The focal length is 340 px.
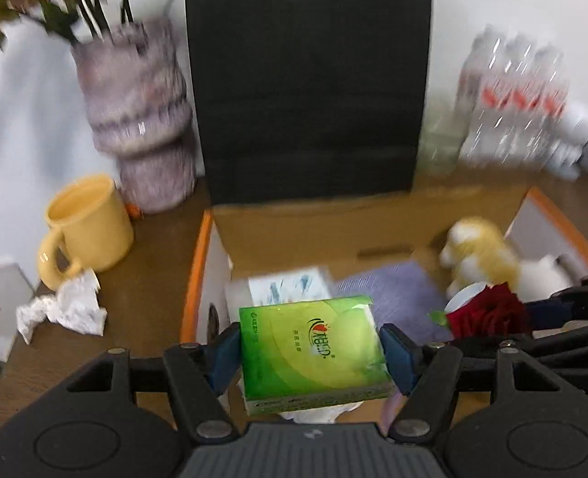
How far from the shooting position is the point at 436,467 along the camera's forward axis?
0.146ft

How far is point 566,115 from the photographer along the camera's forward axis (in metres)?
0.405

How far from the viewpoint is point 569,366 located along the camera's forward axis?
8.4 cm

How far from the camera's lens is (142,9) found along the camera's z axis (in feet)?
1.120

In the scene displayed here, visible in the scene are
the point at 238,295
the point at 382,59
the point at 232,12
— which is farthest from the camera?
the point at 382,59

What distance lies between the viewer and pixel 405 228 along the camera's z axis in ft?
1.044

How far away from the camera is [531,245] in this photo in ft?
0.967

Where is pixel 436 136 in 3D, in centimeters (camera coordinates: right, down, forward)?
(20.0, -14.7, 43.5)

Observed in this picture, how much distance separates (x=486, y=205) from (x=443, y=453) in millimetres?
318

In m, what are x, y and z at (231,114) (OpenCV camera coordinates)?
(-0.068, -0.135, 0.345)

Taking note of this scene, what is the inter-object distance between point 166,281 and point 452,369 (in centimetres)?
30.5

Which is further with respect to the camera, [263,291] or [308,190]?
[308,190]

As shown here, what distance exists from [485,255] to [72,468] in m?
0.286

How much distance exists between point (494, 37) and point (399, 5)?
0.198 m

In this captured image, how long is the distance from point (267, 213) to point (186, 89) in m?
0.230

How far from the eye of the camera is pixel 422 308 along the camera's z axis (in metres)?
0.263

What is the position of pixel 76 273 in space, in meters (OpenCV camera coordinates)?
(-0.245, 0.037, 0.323)

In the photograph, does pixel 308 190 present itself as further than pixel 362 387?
Yes

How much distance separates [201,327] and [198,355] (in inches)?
4.41

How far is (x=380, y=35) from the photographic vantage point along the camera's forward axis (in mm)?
296

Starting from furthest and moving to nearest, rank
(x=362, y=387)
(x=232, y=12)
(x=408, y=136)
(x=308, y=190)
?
(x=308, y=190), (x=408, y=136), (x=232, y=12), (x=362, y=387)

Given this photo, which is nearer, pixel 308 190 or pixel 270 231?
pixel 270 231

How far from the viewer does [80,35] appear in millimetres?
272
